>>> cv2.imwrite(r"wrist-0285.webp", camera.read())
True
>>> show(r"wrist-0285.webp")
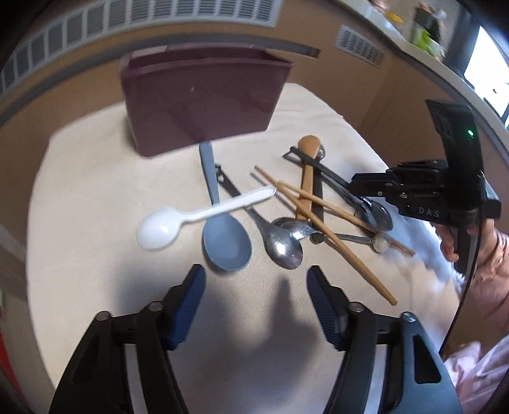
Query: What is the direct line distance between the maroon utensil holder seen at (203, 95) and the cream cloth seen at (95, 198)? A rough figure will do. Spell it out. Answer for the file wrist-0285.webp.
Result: One hundred forty-eight millimetres
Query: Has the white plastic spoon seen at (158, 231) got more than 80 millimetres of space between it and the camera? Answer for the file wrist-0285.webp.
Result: Yes
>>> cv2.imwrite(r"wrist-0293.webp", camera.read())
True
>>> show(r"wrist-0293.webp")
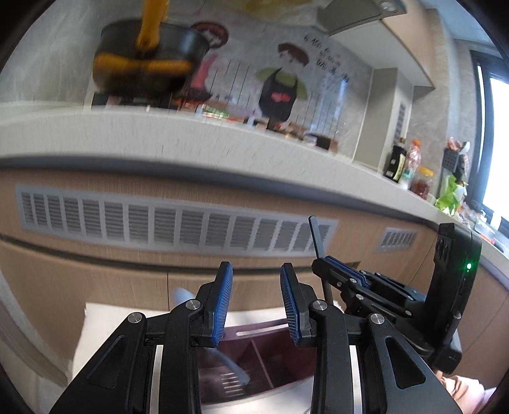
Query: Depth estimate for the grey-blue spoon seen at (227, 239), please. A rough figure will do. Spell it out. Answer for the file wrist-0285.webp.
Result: One hundred fifty-two millimetres
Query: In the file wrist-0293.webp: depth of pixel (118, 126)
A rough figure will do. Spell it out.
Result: One hundred forty-nine millimetres
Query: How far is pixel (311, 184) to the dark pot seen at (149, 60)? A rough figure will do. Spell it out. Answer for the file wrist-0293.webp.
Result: Three hundred seventy-seven millimetres
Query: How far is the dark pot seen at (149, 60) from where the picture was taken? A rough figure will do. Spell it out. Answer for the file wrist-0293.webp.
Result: Two hundred forty-seven millimetres
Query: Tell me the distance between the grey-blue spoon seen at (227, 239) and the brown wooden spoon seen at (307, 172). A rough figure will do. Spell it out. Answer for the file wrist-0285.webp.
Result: One hundred twenty-one millimetres
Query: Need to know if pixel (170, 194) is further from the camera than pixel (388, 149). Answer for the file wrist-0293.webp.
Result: No
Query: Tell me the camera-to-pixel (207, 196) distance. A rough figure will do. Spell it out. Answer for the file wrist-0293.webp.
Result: Two hundred forty-one millimetres
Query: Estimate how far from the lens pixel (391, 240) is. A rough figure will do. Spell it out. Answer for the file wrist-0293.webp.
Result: Four hundred fifty-six millimetres
